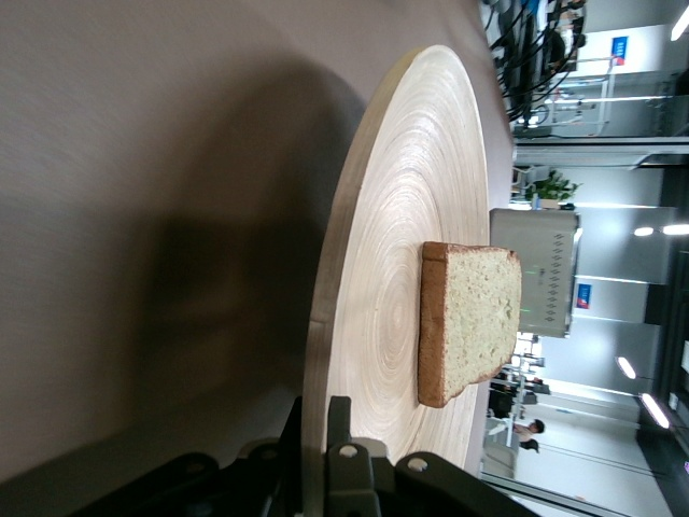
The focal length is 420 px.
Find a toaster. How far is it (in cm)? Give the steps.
Position in the image: (538, 270)
Edge pixels: (535, 210), (535, 334)
Size in pixels = 334 − 210 = 124 px
Actual size ≈ 23.8 cm
Distance = focal length × actual size ÷ size in pixels = 420 × 23.8 ÷ 124 = 80.6 cm
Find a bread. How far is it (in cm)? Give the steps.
Position in the image: (474, 322)
Edge pixels: (466, 387), (472, 246)
Size in pixels = √((472 − 466)² + (387 − 246)²) = 141 px
Actual size ≈ 10.7 cm
Distance = focal length × actual size ÷ size in pixels = 420 × 10.7 ÷ 141 = 31.9 cm
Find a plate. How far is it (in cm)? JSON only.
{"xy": [378, 281], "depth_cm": 23.3}
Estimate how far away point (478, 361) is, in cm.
32.3
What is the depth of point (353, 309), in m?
0.209
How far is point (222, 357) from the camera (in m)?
0.174
